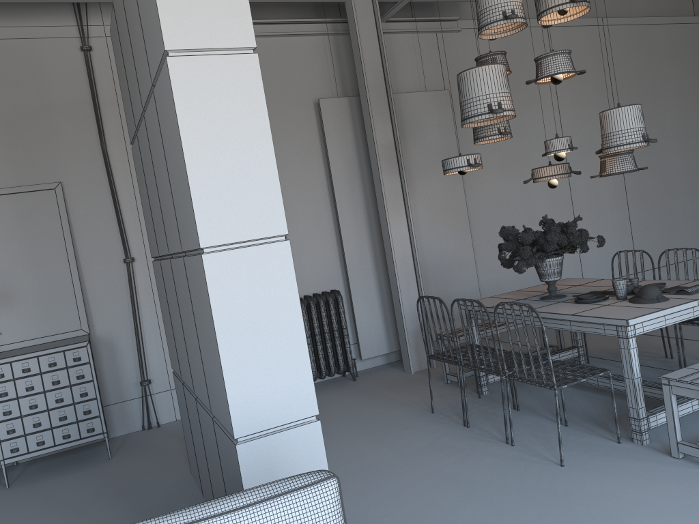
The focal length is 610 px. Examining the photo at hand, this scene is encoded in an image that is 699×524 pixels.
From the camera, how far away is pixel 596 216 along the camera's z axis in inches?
323

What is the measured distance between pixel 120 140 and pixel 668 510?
5.27m

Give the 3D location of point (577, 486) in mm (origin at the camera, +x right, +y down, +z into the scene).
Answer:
(1251, 1232, 3316)

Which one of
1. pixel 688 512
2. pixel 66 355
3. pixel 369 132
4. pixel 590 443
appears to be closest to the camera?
pixel 688 512

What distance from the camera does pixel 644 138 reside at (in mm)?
4163

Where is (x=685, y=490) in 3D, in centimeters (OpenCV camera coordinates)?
(172, 117, 310)

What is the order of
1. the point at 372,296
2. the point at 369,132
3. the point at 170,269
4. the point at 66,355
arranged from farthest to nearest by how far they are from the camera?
the point at 372,296, the point at 369,132, the point at 66,355, the point at 170,269

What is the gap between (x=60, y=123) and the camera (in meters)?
5.59

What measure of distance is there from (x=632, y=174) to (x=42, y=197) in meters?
7.41

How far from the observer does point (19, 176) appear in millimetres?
5449

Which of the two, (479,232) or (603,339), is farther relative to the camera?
(479,232)

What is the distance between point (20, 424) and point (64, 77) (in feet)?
10.2

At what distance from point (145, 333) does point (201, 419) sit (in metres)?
2.71

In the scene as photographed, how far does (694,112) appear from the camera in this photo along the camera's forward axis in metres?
9.01

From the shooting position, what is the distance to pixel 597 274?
8196 mm

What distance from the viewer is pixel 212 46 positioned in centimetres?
255

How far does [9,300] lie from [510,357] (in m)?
4.27

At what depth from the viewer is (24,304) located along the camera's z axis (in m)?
5.35

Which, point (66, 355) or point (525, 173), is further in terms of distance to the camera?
point (525, 173)

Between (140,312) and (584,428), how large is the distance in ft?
13.3

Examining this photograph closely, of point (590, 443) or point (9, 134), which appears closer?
point (590, 443)

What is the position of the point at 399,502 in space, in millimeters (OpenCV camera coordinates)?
(288, 1381, 3475)

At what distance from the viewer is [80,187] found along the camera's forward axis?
565cm
